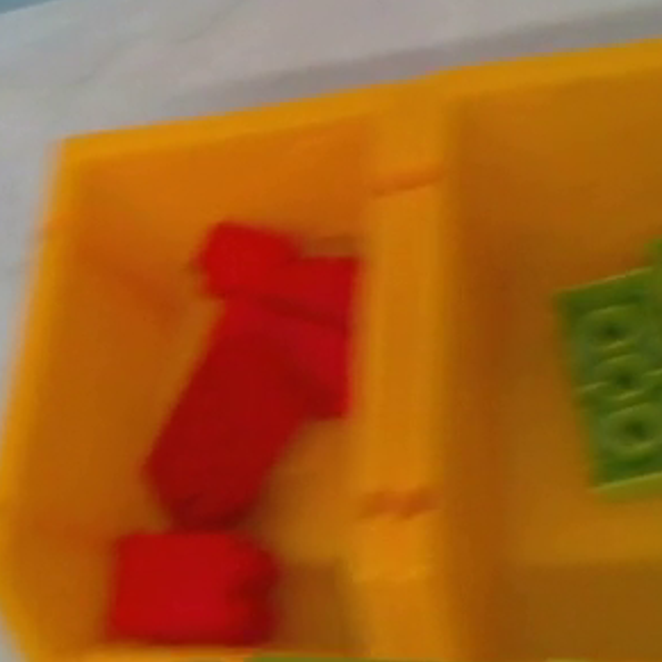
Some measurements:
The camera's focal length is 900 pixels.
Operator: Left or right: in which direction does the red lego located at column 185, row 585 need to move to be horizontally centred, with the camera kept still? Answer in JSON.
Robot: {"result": "right"}
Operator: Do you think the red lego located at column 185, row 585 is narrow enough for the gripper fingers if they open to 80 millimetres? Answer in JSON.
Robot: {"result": true}
